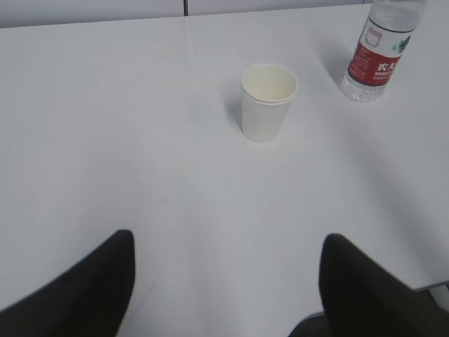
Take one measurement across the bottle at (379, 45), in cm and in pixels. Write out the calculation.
Physical size: about 5.6 cm
Edge pixels: (360, 36), (401, 55)
Size in pixels = sqrt((401 - 360)^2 + (55 - 36)^2) = 45 px
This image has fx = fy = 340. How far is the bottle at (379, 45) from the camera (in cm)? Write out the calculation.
Distance = focal length * physical size / size in pixels = 340 * 5.6 / 45 = 42.3 cm
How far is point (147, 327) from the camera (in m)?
0.302
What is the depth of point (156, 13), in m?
0.673
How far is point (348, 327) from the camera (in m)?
0.097
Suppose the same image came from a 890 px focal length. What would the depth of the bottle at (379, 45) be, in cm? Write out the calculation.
Distance = focal length * physical size / size in pixels = 890 * 5.6 / 45 = 110.8 cm
